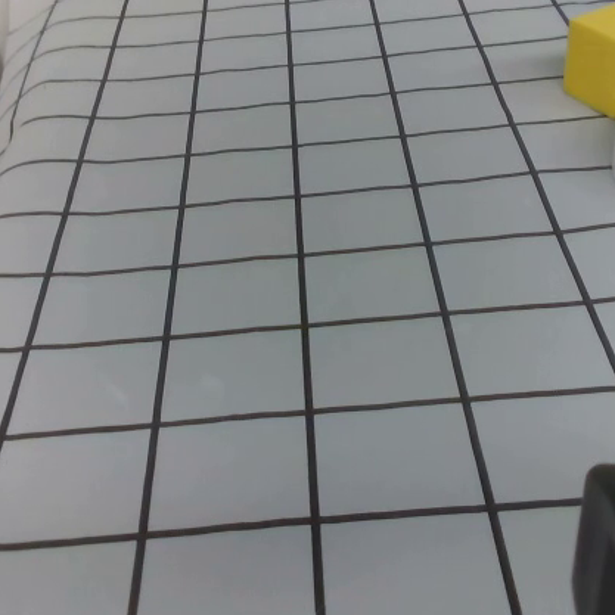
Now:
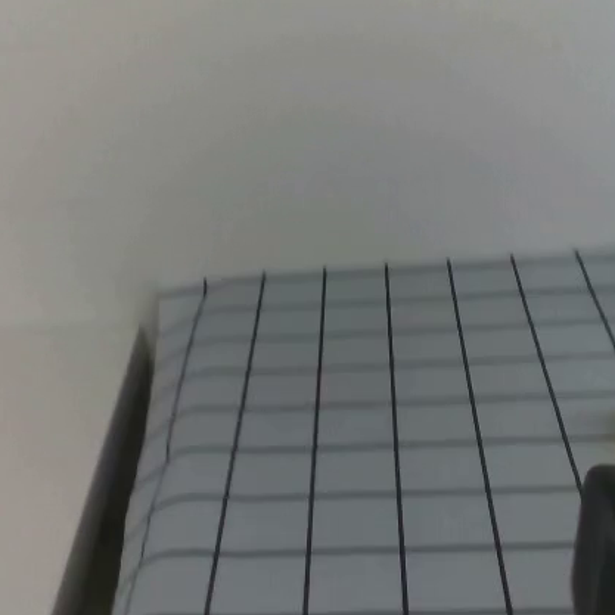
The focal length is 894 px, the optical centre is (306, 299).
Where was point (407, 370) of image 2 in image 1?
[307, 37]
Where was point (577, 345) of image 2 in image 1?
[507, 1]
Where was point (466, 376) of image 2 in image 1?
[378, 36]
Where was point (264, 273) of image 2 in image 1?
out of view
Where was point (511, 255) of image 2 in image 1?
out of view
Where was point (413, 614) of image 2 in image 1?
[310, 247]
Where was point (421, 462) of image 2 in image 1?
[322, 113]
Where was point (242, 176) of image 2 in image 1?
out of view
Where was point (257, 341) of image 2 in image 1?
[126, 20]
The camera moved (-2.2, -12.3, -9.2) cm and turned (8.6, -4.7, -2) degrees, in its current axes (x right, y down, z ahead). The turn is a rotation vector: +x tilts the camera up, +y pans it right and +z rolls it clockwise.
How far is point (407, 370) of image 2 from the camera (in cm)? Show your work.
In image 1: (307, 37)
Lens distortion: small
Without the rotation = (307, 37) rotated by (-8.6, 4.7, 2) degrees = (386, 178)
Disparity in y = 178 - 370 = -192 px
Pixels from centre = 178 - 299 = -121 px
Depth = (focal length · move down - pixels from centre · move ahead) / disparity = (894 · (-12.3) - (-121) · (-9.2)) / (-192) = (-10996.2 - 1113.2) / (-192) = -12109.4 / (-192) = 63.1 cm
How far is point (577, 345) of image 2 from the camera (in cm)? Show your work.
In image 1: (507, 1)
Lens distortion: small
Without the rotation = (507, 1) rotated by (-8.6, 4.7, 2) degrees = (585, 147)
Disparity in y = 147 - 345 = -198 px
Pixels from centre = 147 - 299 = -152 px
Depth = (focal length · move down - pixels from centre · move ahead) / disparity = (894 · (-12.3) - (-152) · (-9.2)) / (-198) = (-10996.2 - 1398.4) / (-198) = -12394.6 / (-198) = 62.6 cm
